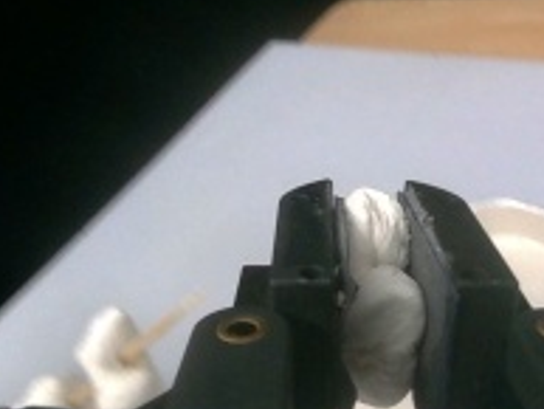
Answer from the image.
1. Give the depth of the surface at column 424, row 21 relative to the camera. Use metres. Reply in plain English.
From where the picture was taken, the surface at column 424, row 21 is about 0.504 meters away.
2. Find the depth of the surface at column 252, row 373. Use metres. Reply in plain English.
In this image, the depth of the surface at column 252, row 373 is roughly 0.066 meters.
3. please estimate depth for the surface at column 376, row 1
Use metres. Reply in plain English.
From the viewpoint of this photo, the surface at column 376, row 1 is 0.578 meters away.
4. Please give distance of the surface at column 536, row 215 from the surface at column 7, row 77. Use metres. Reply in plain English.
In the real scene, the surface at column 536, row 215 and the surface at column 7, row 77 are separated by 0.748 meters, point to point.
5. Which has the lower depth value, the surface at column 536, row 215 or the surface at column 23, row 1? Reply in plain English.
In this photo, of the surface at column 536, row 215 and the surface at column 23, row 1, the one closer to the camera is the surface at column 536, row 215.
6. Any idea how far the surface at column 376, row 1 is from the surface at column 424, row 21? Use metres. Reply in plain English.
From the surface at column 376, row 1 to the surface at column 424, row 21 it is 0.088 meters.
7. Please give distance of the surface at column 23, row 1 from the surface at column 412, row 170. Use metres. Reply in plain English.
From the surface at column 23, row 1 to the surface at column 412, row 170 it is 0.667 meters.
